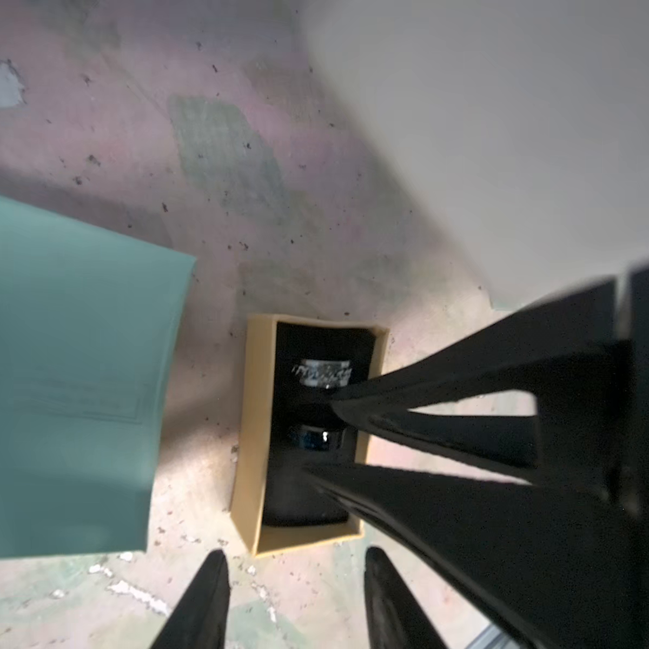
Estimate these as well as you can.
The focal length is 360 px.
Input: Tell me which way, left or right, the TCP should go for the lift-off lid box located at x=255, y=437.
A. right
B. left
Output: B
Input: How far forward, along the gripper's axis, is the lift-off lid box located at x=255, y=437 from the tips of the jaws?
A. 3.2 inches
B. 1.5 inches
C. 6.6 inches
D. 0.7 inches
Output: B
